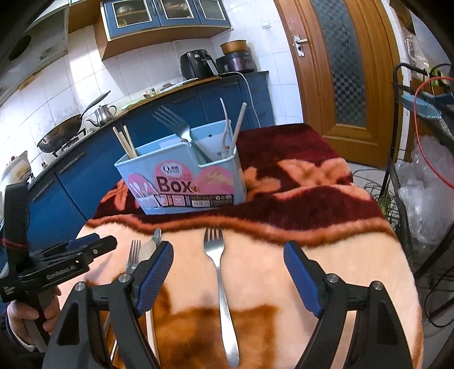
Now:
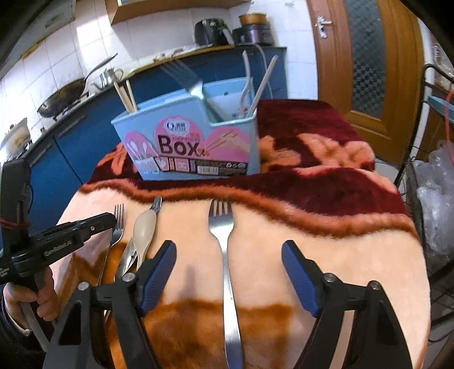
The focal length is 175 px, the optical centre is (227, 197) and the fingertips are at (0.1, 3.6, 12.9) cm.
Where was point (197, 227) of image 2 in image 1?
[195, 251]
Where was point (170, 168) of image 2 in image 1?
[168, 203]
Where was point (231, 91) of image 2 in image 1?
[214, 133]
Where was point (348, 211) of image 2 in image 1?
[322, 224]
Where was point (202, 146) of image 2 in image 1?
[193, 183]
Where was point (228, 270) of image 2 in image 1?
[222, 283]
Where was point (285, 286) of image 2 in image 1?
[268, 291]
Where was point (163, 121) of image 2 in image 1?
[160, 165]
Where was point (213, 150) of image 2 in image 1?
[203, 187]
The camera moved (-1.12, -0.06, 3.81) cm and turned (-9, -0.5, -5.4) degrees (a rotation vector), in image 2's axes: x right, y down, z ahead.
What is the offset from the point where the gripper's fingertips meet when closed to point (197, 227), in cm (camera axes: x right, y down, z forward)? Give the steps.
In image 1: (195, 251)
Lens distortion: small
Corrected for the turn = (195, 251) rotated by (9, 0.5, 5.4) degrees = (194, 219)
Parallax in y = 219 - 227 = -8 px, too small to triangulate
Depth by eye ≈ 16.7 cm
Right of the camera = (x - centre x) · depth / focal length = (197 - 227) · 16.7 / 175 = -2.9 cm
Down from the camera = (y - centre y) · depth / focal length = (227 - 197) · 16.7 / 175 = 2.9 cm
From the fingertips = (right, down, depth) - fingertips = (-2.9, 2.9, 16.7) - (0.1, 3.6, 12.9) = (-3.0, -0.7, 3.8) cm
Is that point where the fingertips would close? no
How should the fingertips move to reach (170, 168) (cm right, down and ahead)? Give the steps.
In image 1: (168, 203)
Lens distortion: small
Corrected for the turn = (168, 203) rotated by (9, 0.5, 5.4) degrees = (170, 170)
Parallax in y = 170 - 168 = 2 px, too small to triangulate
Depth by eye ≈ 22.0 cm
Right of the camera ≈ -7.6 cm
Down from the camera ≈ -3.8 cm
From the fingertips = (right, down, depth) - fingertips = (-7.6, -3.8, 22.0) - (0.1, 3.6, 12.9) = (-7.7, -7.4, 9.1) cm
Is that point where the fingertips would close? no
